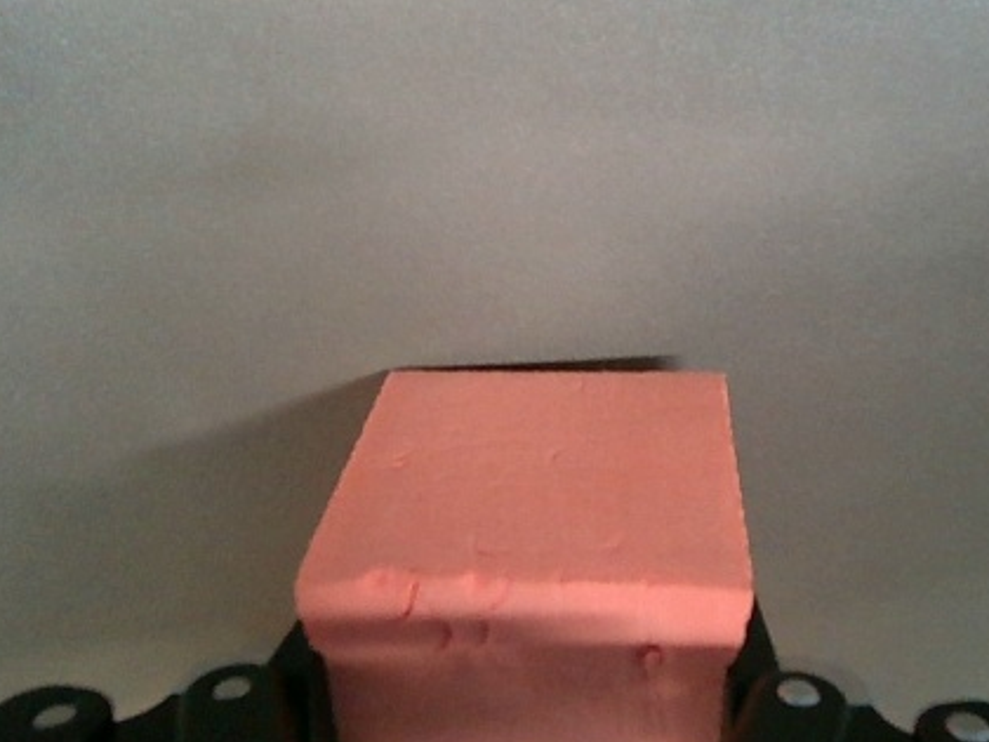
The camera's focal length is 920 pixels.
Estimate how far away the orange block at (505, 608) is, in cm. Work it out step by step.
Physical size ≈ 5.9 cm
Opposite edges: (300, 608), (749, 608)
Size in pixels = 749 − 300 = 449 px
Depth = focal length × physical size ÷ size in pixels = 920 × 5.9 ÷ 449 = 12.1 cm
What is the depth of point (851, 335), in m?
0.185
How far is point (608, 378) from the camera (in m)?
0.170
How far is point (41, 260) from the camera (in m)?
0.152
